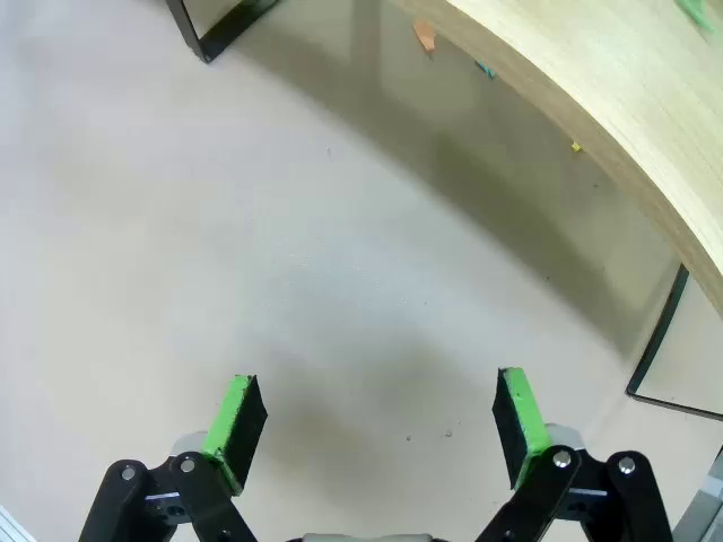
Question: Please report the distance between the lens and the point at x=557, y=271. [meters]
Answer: about 0.257 m

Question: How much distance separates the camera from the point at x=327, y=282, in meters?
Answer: about 0.242 m

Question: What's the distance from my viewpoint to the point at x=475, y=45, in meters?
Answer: about 0.104 m

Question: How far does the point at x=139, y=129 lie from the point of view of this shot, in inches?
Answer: about 9.3 in

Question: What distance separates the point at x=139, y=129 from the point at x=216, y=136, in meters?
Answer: about 0.058 m

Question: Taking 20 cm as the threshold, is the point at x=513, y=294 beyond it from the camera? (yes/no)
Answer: yes

